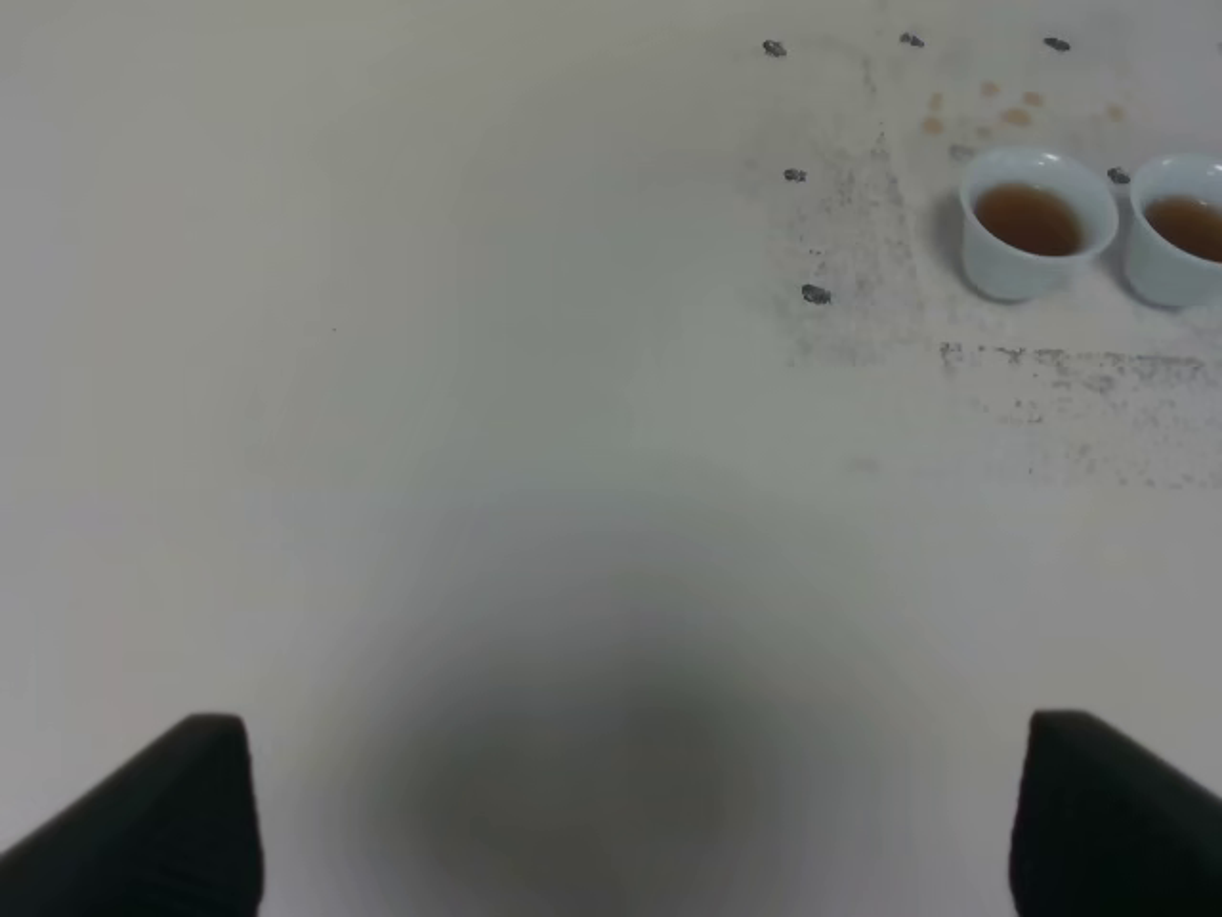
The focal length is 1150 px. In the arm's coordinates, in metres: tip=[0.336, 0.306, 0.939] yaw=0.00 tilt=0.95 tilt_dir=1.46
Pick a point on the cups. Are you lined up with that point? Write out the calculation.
Cups: pixel (1033, 218)
Where the gripper would land, going straight down: below the picture
Error right in the picture: about 0.201 m
Error up in the picture: about 0.293 m
Picture right, in the arm's axes = (cos(yaw), sin(yaw)) = (cos(0.00), sin(0.00)) = (1.000, 0.000)
Picture up, in the arm's axes = (-sin(yaw), cos(yaw)) = (0.000, 1.000)
Move = error right * picture right + error up * picture up = 0.201 * (1.000, 0.000) + 0.293 * (0.000, 1.000) = (0.201, 0.293) m
New position = tip + move = (0.336, 0.306) + (0.201, 0.293) = (0.537, 0.599) m
Length of the move = sqrt(0.201^2 + 0.293^2) = 0.355 m
Lined up (within 0.02 m)? 0.355 >= 0.02, so no
